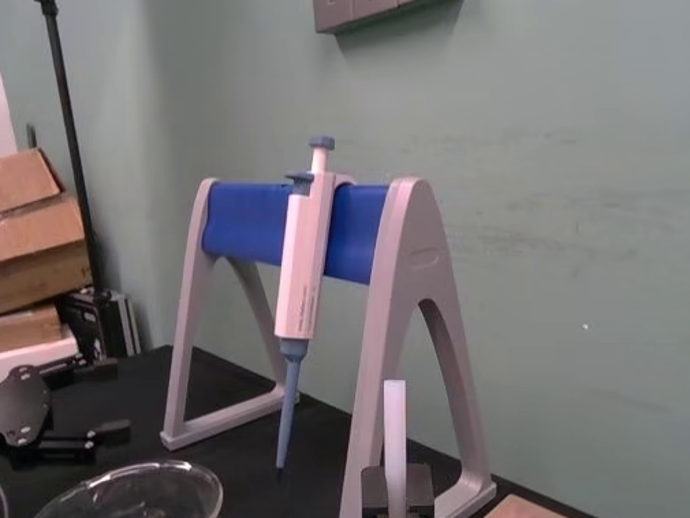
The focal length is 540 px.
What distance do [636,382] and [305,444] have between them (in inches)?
16.12

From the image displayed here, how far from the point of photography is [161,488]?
1.037 feet

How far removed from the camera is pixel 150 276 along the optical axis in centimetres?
161.1

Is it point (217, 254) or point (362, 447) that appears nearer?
point (362, 447)

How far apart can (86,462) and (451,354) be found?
27.2 centimetres

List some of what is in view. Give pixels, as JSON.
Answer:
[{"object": "rod", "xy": [394, 431]}]

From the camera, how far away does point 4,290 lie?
1.667m

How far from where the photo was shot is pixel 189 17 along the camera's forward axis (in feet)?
3.934

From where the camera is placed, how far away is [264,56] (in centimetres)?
103.8

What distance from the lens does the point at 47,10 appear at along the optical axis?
1027 millimetres

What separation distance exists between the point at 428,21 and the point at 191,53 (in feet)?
2.145

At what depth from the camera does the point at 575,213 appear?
65.9cm

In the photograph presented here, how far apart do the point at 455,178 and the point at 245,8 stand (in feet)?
1.875

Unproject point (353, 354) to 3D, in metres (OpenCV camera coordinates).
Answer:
(0.016, 0.179, 0.998)

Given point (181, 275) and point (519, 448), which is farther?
point (181, 275)

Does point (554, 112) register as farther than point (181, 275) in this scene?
No

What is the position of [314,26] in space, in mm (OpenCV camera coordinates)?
(-47, -370, 878)

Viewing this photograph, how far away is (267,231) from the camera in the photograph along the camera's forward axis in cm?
47.1
